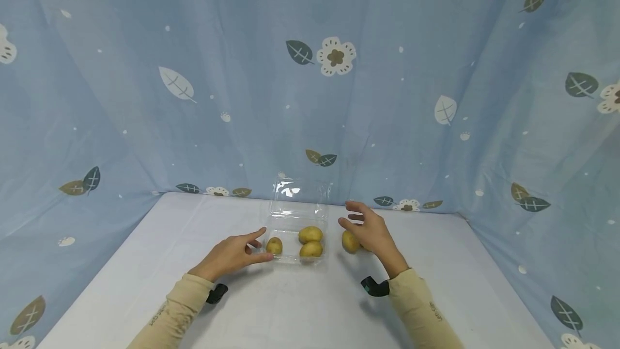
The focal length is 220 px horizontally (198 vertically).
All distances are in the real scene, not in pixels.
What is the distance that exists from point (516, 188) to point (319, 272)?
0.559 meters

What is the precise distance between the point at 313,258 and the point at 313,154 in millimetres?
299

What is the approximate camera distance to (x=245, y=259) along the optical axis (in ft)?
1.529

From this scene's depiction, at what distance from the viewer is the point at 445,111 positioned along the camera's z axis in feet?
1.743

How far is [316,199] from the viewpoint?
2.363 feet

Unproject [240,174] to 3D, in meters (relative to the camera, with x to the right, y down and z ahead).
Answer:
(-0.213, -0.001, 0.664)

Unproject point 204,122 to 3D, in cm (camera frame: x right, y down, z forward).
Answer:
(-26.3, -14.1, 54.9)

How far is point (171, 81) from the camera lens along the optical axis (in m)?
0.486

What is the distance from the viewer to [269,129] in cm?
56.7

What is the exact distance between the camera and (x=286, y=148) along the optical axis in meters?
0.609

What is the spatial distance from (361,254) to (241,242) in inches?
12.33

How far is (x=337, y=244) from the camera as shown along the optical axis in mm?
613

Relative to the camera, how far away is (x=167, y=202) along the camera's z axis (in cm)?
67.7

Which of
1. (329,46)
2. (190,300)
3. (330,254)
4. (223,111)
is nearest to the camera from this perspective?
(190,300)

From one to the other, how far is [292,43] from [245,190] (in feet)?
1.520

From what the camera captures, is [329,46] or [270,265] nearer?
[329,46]

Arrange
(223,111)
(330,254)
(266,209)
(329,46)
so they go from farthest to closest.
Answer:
1. (266,209)
2. (330,254)
3. (223,111)
4. (329,46)

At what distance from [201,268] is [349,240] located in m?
0.356

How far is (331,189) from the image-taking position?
70.3cm

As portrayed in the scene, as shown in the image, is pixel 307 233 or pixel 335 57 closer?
pixel 335 57

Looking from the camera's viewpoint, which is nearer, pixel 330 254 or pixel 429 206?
pixel 330 254

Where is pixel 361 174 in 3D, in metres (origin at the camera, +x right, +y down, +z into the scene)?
(0.147, 0.001, 0.669)

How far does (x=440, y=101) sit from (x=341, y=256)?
1.599 feet
